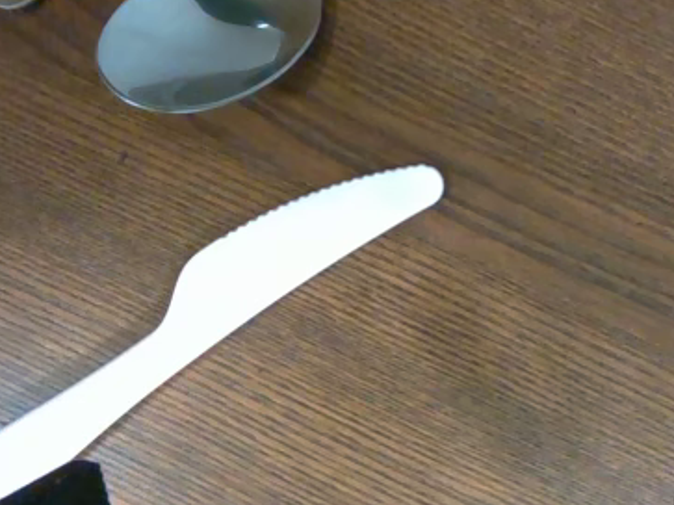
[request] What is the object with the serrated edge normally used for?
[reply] Cutting food.
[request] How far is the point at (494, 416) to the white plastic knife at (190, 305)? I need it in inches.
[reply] 3.4 in.
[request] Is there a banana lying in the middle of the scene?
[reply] No, there isn't.
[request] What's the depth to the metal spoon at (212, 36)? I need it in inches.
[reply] 6.2 in.
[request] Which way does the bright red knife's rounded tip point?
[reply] The knife is white, not red; its tip points to the upper right.
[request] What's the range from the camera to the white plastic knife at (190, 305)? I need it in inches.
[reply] 6.5 in.
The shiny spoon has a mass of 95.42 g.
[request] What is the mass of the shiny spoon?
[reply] The shiny spoon has a mass of 95.42 g.
